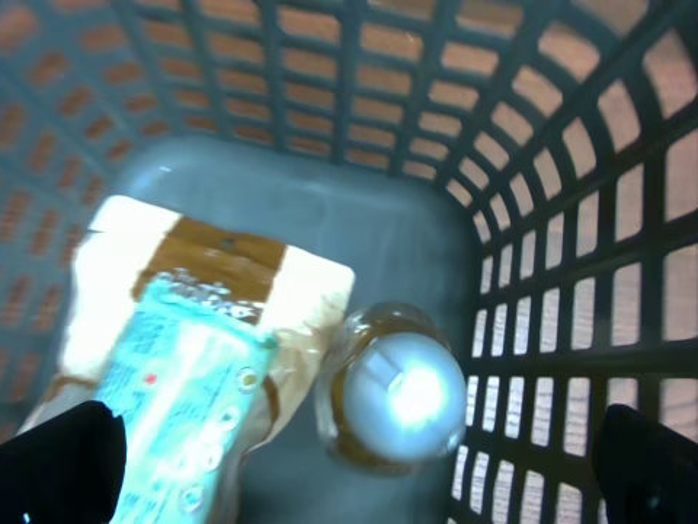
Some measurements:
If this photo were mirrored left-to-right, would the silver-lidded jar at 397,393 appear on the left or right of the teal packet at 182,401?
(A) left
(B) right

(A) left

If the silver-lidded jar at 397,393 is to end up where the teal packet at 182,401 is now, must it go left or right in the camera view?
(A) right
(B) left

(B) left

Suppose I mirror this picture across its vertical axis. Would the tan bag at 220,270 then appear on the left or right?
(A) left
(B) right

(B) right

